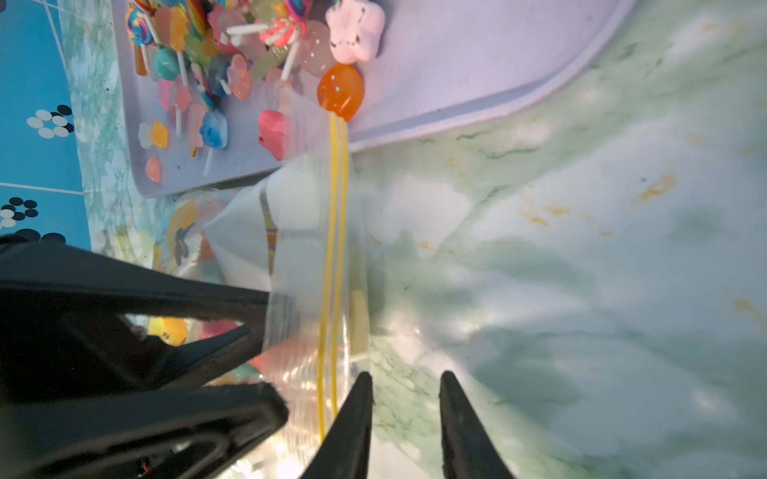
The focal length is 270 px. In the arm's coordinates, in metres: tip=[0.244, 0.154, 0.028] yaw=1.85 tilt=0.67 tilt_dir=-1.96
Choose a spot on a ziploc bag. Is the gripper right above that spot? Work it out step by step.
Ziploc bag: pixel (312, 360)
Where the gripper would land: (426, 359)
Gap right in the picture ~ -0.024 m
Gap up in the picture ~ 0.010 m
Picture right, in the arm's axes = (cos(yaw), sin(yaw)) = (cos(1.85), sin(1.85)) = (-0.276, 0.961)
Picture up, in the arm's axes = (-sin(yaw), cos(yaw)) = (-0.961, -0.276)
Move = gap right * picture right + gap up * picture up = -0.024 * (-0.276, 0.961) + 0.010 * (-0.961, -0.276) = (-0.003, -0.026) m
Target = tip + move = (0.244, 0.154) + (-0.003, -0.026) = (0.241, 0.128) m
Distance to move = sqrt((-0.003)**2 + (-0.026)**2) = 0.026 m
Lined up (within 0.02 m)? 0.026 >= 0.02, so no
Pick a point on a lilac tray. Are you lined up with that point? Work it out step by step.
Lilac tray: pixel (469, 60)
Where the gripper would land: (426, 359)
Gap right in the picture ~ 0.017 m
Gap up in the picture ~ 0.106 m
Picture right, in the arm's axes = (cos(yaw), sin(yaw)) = (cos(1.85), sin(1.85)) = (-0.276, 0.961)
Picture up, in the arm's axes = (-sin(yaw), cos(yaw)) = (-0.961, -0.276)
Move = gap right * picture right + gap up * picture up = 0.017 * (-0.276, 0.961) + 0.106 * (-0.961, -0.276) = (-0.107, -0.013) m
Target = tip + move = (0.244, 0.154) + (-0.107, -0.013) = (0.137, 0.141) m
Distance to move = sqrt((-0.107)**2 + (-0.013)**2) = 0.108 m
Lined up (within 0.02 m)? 0.108 >= 0.02, so no
